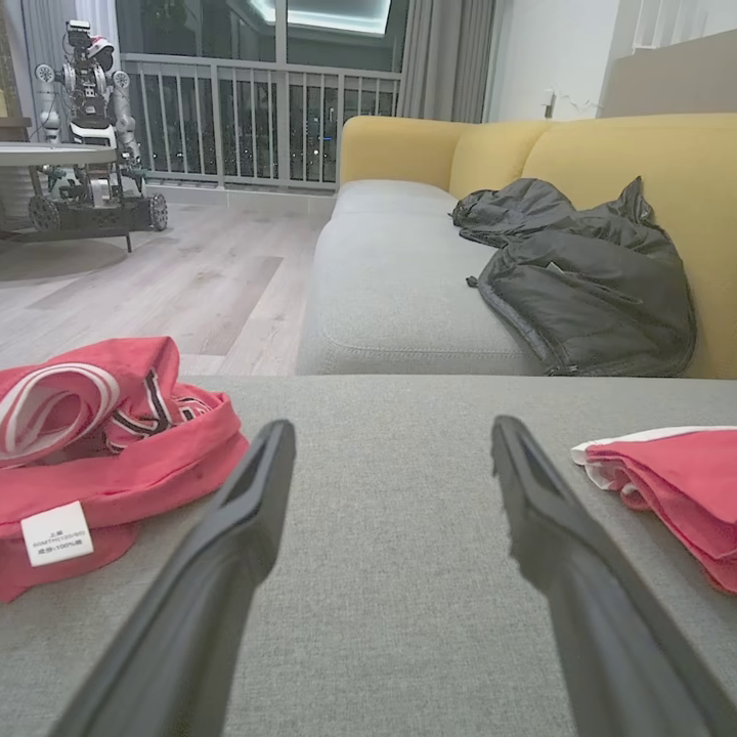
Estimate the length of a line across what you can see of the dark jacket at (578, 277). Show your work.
Real size ≈ 32.2 cm
Edges: (468, 279), (684, 277)
Apparent size = sqrt((684 - 468)^2 + (279 - 277)^2) = 216 px
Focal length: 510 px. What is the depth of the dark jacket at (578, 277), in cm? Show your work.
Depth = focal length * real size / apparent size = 510 * 32.2 / 216 = 76.0 cm
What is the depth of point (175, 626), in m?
0.062
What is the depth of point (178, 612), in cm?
6.4
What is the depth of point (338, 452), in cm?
37.0
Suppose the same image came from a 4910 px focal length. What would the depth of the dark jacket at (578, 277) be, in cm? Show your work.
Depth = focal length * real size / apparent size = 4910 * 32.2 / 216 = 732.0 cm
